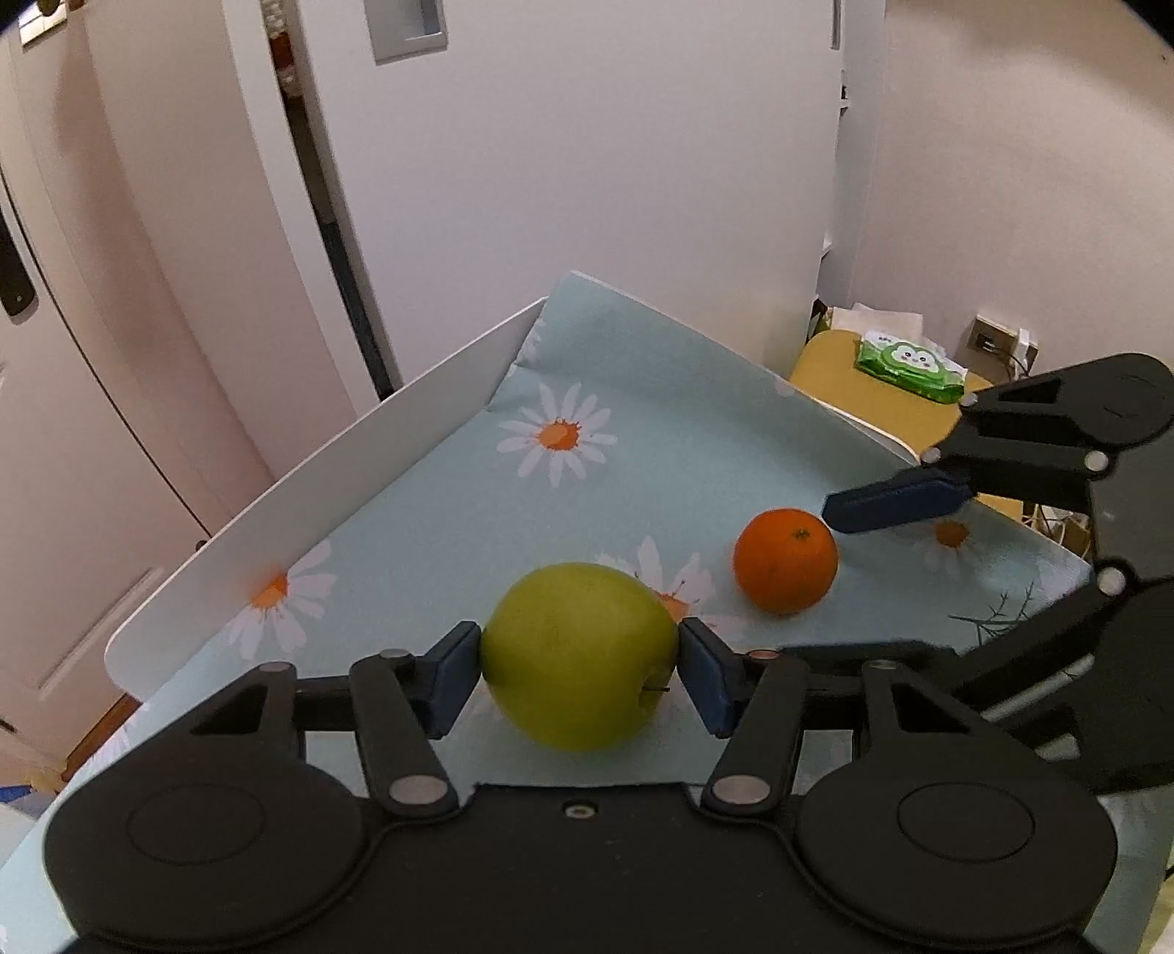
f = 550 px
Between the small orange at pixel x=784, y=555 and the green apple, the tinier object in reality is the small orange.
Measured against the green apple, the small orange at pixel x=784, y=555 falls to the right in the image.
